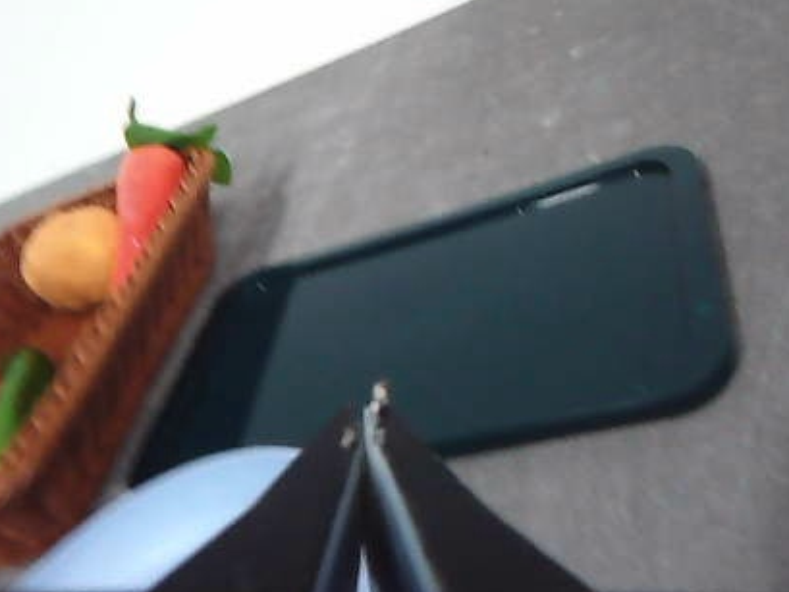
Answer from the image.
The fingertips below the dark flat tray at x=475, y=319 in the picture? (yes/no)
yes
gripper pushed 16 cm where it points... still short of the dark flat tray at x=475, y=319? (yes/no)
yes
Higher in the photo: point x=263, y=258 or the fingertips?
point x=263, y=258
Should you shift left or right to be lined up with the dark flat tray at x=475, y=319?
right
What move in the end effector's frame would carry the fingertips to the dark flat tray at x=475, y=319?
right: 4.9 cm, down: 8.8 cm, forward: 22.7 cm
